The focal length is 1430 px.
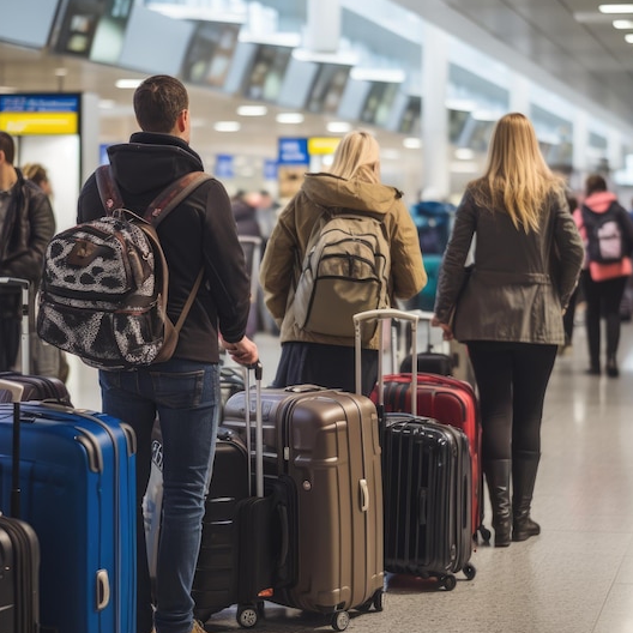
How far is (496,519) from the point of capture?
5782 millimetres

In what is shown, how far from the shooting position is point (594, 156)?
52023mm

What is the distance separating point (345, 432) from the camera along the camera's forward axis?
4461 mm

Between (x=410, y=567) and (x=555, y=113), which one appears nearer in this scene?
(x=410, y=567)

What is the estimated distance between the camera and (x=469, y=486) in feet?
16.9

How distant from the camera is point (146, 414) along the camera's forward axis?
4065mm

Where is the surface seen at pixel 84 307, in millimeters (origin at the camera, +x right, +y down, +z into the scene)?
(-609, -24, 3754)

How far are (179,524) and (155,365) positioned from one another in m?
0.47

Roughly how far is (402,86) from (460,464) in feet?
76.9

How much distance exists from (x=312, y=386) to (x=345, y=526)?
1.70 feet

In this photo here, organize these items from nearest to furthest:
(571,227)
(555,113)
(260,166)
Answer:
(571,227) → (260,166) → (555,113)

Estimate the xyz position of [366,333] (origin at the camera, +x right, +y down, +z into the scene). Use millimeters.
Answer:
(180, 63, 5151)

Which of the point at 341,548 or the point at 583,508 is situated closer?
the point at 341,548

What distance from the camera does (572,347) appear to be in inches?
595

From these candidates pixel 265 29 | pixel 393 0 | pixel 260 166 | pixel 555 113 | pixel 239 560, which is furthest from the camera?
pixel 555 113

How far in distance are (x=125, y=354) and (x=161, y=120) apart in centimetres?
71

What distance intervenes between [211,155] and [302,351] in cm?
3109

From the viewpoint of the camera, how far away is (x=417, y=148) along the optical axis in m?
37.0

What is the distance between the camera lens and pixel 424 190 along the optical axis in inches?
869

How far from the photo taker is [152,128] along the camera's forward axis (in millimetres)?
4048

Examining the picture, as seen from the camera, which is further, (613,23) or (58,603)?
(613,23)

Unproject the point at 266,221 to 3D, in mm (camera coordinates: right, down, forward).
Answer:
(-691, -1323, 19805)

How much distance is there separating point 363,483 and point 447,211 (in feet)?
32.8
